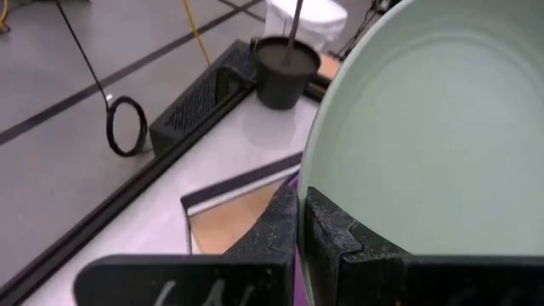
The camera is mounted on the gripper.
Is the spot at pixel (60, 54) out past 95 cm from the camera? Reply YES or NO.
YES

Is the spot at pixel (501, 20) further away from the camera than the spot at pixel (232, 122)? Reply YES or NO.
NO

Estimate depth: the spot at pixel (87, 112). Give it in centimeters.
Approximately 155.7 cm

